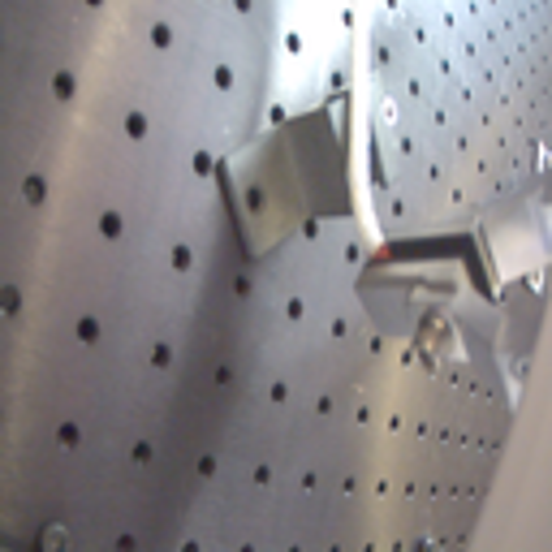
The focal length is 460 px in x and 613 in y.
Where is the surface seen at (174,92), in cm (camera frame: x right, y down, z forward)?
(-3.4, -4.6, 14.0)

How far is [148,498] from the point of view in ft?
0.46

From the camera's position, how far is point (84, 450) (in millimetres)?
126

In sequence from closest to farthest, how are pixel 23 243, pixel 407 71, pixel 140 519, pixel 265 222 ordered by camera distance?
pixel 23 243 → pixel 140 519 → pixel 265 222 → pixel 407 71

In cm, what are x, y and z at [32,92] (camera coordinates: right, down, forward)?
(-7.1, -4.0, 11.3)

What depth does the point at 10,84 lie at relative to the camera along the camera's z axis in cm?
10.9

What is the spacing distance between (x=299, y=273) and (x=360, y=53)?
2.61 inches

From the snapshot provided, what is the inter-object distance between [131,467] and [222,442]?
0.03 metres

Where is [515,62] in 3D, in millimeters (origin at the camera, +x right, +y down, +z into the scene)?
(177, -123, 295)

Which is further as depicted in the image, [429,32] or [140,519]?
[429,32]

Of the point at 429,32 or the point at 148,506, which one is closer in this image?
the point at 148,506

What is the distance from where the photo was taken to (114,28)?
127mm

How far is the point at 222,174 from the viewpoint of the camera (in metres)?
0.15

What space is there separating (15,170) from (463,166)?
0.23m

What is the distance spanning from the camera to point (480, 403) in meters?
0.27

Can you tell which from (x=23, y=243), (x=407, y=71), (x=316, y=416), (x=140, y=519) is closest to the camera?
(x=23, y=243)

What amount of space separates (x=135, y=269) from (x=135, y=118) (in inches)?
1.59

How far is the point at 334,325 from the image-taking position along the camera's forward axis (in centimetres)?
19.7

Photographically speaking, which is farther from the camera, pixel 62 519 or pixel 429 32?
pixel 429 32

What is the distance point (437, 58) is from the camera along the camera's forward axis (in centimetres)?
22.9

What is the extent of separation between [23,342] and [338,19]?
0.15 meters

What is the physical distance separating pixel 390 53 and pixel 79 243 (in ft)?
0.51

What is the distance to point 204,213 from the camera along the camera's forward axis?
0.15 metres
